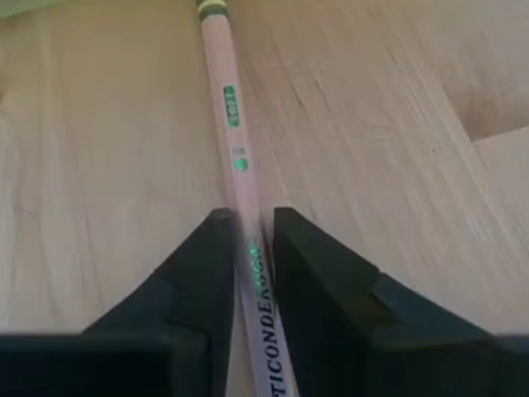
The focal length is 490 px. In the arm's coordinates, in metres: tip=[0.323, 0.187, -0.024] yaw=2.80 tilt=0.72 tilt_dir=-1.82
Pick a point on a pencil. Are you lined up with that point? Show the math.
Pencil: pixel (260, 309)
Going straight down, the gripper lands at: (259, 235)
Error right in the picture ≈ 0.000 m
Error up in the picture ≈ -0.017 m
Picture right, in the arm's axes = (cos(yaw), sin(yaw)) = (cos(2.80), sin(2.80)) = (-0.942, 0.335)
Picture up, in the arm's axes = (-sin(yaw), cos(yaw)) = (-0.335, -0.942)
Move = error right × picture right + error up × picture up = 0.000 × (-0.942, 0.335) + (-0.017) × (-0.335, -0.942) = (0.006, 0.016) m
New position = tip + move = (0.323, 0.187) + (0.006, 0.016) = (0.329, 0.203) m
Distance to move = √(0.006² + 0.016²) = 0.017 m
Lined up (within 0.02 m)? 0.017 < 0.02, so yes
